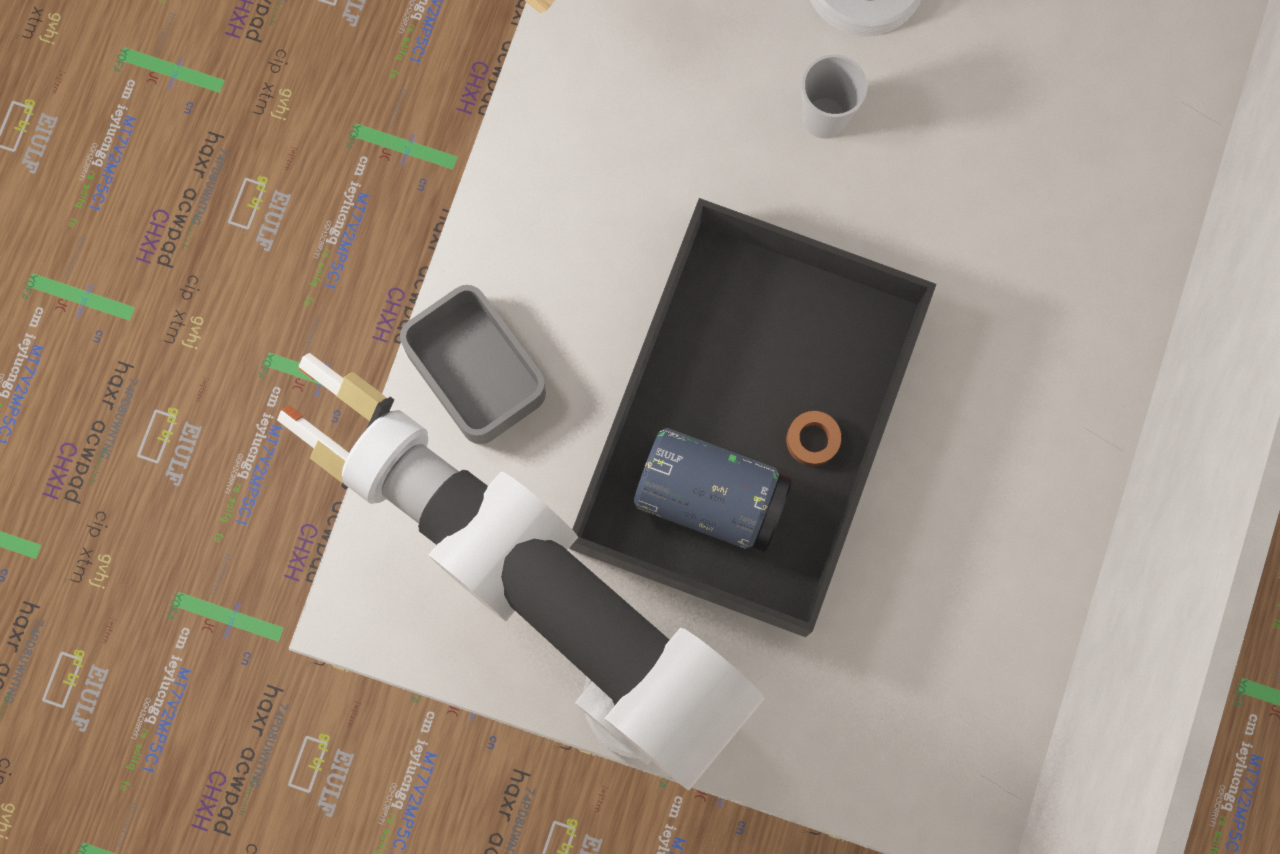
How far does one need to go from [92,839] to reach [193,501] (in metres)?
0.49

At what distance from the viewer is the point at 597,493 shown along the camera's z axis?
2.08m

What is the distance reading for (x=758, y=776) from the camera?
2.04m

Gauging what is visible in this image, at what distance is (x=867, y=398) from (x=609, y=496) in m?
0.29

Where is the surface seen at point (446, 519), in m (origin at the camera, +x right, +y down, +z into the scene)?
(-0.172, 0.082, 1.780)

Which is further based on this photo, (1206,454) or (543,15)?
(543,15)

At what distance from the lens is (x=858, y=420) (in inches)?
82.80

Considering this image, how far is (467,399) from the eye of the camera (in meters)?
2.10

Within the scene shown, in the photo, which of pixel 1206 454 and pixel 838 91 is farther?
pixel 838 91

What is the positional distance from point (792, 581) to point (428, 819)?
0.95 meters

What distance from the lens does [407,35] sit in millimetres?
3019

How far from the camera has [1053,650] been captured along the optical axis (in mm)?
2066

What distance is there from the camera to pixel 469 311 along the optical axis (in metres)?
2.12

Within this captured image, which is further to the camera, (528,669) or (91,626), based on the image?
(91,626)

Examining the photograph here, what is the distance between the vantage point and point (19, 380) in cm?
291.5

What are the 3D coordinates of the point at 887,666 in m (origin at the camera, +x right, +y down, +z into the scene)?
(0.254, 0.246, 2.060)

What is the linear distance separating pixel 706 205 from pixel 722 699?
62.0 cm
